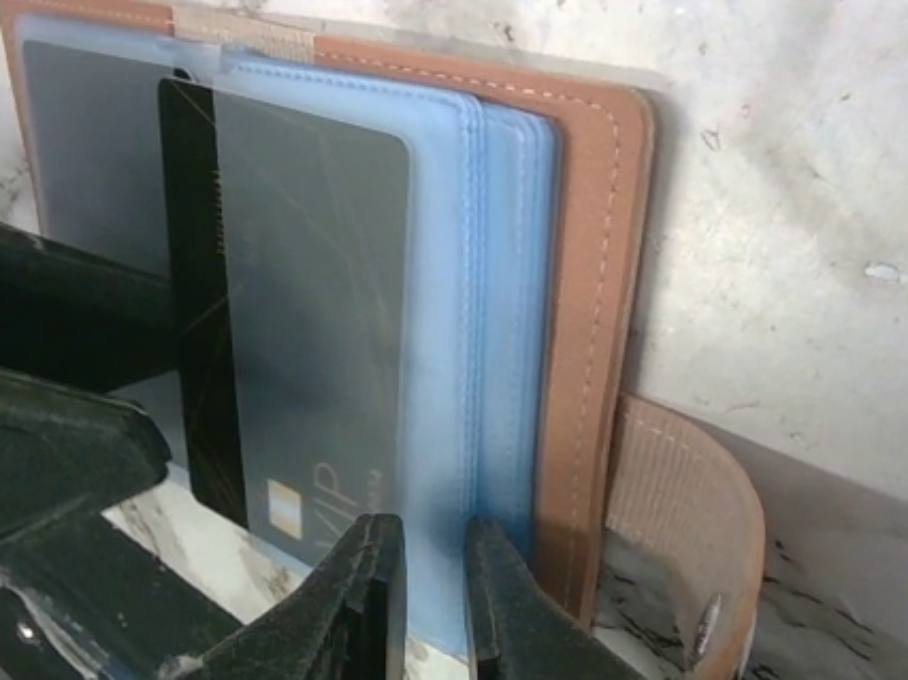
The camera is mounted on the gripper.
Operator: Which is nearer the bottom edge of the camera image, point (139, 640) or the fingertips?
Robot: Point (139, 640) is nearer the bottom of the camera image than the fingertips.
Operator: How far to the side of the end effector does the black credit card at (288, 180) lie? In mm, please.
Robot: About 23 mm left, I think.
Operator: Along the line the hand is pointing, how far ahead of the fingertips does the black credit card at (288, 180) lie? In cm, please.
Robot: About 4 cm.
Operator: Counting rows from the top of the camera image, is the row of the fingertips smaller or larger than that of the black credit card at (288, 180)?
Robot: The row number is larger for the fingertips.
